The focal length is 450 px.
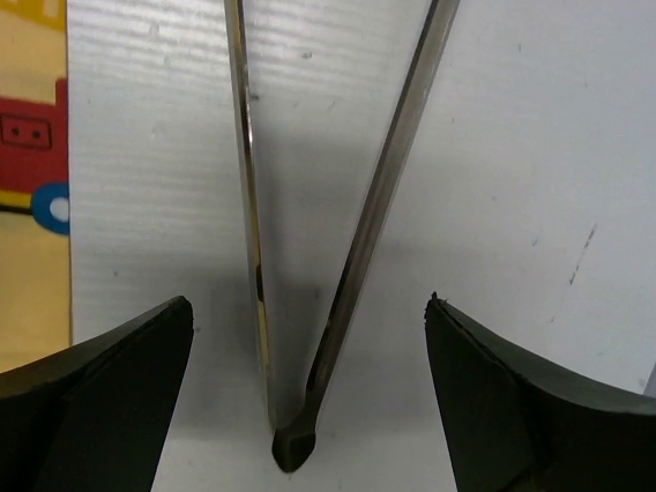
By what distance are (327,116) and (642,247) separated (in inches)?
5.57

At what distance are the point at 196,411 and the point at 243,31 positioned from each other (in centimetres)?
14.2

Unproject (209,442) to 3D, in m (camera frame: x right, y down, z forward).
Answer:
(-0.050, 0.082, 0.186)

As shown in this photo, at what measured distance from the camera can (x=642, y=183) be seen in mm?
176

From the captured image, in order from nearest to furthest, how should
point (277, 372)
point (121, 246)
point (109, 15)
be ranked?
point (109, 15)
point (121, 246)
point (277, 372)

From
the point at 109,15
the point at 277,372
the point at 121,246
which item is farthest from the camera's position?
the point at 277,372

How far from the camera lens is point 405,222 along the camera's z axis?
6.67 inches

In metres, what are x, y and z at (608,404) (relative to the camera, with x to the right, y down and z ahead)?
(0.041, 0.023, 0.065)

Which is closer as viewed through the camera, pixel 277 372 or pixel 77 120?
pixel 77 120

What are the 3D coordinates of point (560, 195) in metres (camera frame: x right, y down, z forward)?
(0.090, -0.019, 0.174)

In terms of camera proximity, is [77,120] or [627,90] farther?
[627,90]

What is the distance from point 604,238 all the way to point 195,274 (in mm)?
162

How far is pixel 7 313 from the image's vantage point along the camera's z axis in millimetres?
157

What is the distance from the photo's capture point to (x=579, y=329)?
0.194m

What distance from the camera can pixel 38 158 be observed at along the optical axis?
0.474 ft

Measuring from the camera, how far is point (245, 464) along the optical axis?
192 millimetres

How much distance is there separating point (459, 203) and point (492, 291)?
41 millimetres

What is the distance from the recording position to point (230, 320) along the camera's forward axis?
17.2 centimetres

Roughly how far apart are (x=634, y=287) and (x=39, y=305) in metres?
0.236

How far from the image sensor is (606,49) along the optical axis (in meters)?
0.159

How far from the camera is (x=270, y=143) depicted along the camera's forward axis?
0.155 m

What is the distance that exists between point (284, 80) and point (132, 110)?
0.164 ft

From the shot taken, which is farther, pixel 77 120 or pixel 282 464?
pixel 282 464
